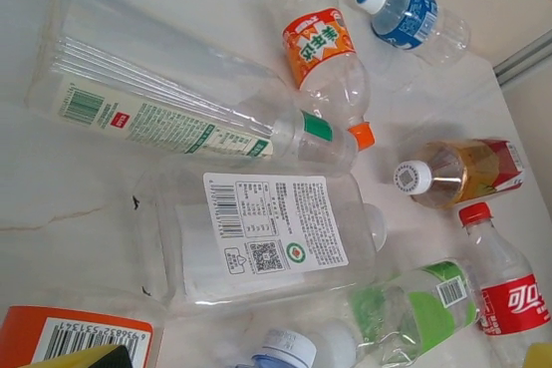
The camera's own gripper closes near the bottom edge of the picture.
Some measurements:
Input: Is the blue-labelled bottle at (x=411, y=21) leftwards compared to the claw? Answer in JSON.
Output: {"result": false}
Input: Estimate the camera's range to the white label at (x=273, y=220). Give it in meters. Answer in JSON.
Output: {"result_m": 0.222}
Input: Is the gripper going to be short of the blue-labelled bottle at (x=411, y=21) even after moving 0.3 metres in the direction it points? Answer in JSON.
Output: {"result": true}
Input: Are the gripper and the white label at (x=273, y=220) aligned to within 0.02 metres? Answer in JSON.
Output: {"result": false}
Input: How far does the arm still need to advance before the fingertips are even with the red-labelled bottle at (x=516, y=318)? Give it in meters. Answer in JSON.
Output: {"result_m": 0.213}
